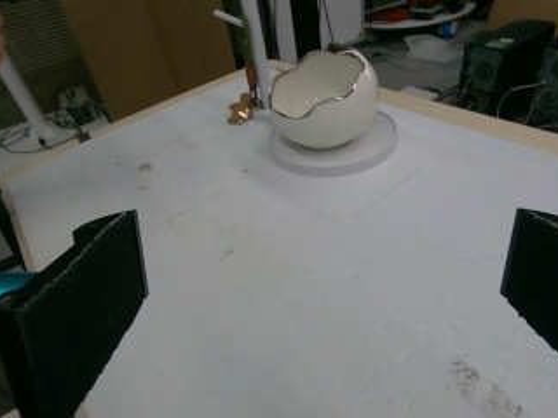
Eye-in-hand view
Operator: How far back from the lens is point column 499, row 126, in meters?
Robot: 0.494 m
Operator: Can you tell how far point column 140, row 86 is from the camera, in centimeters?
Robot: 188.7 cm
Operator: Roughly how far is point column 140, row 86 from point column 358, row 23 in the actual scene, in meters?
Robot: 1.516 m
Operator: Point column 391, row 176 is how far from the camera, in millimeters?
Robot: 429 mm
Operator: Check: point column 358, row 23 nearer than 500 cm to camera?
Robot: yes
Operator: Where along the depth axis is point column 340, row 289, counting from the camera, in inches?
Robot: 12.6 in
